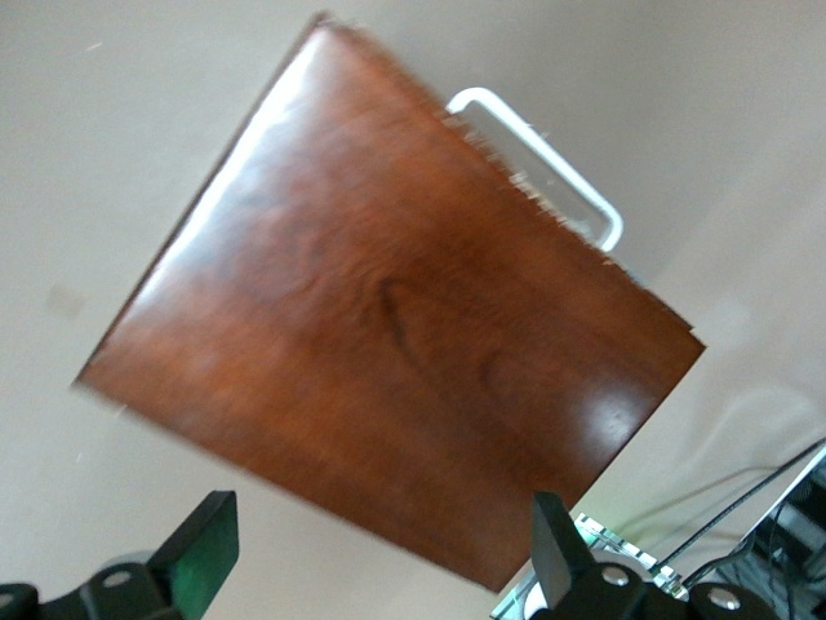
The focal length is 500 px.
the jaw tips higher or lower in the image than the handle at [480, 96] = lower
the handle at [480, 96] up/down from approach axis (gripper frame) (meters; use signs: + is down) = -0.248
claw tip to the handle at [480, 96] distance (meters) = 0.433
